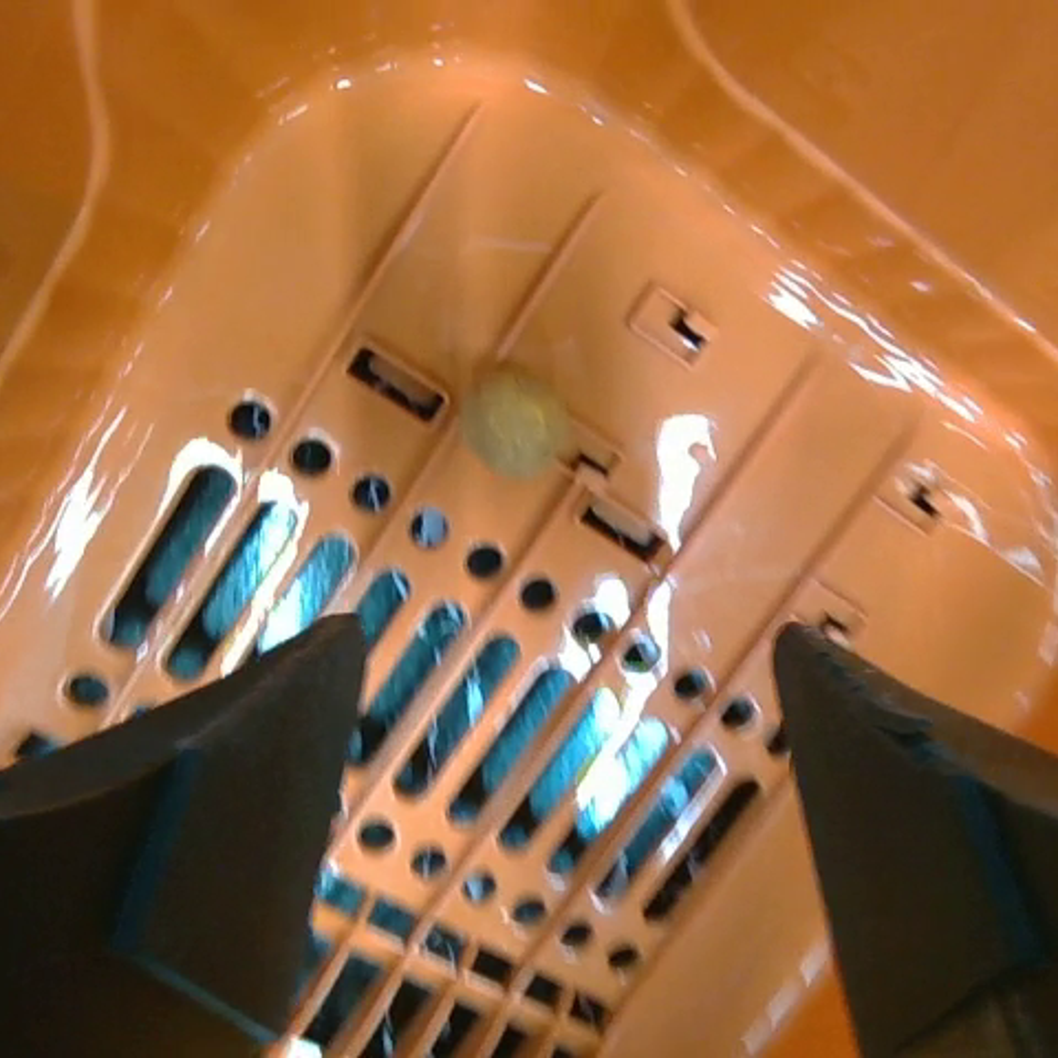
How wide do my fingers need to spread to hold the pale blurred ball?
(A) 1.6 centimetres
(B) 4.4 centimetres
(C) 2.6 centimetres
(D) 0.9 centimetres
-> C
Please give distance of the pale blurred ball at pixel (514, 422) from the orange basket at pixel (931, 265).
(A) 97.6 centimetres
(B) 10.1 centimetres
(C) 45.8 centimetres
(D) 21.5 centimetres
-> B
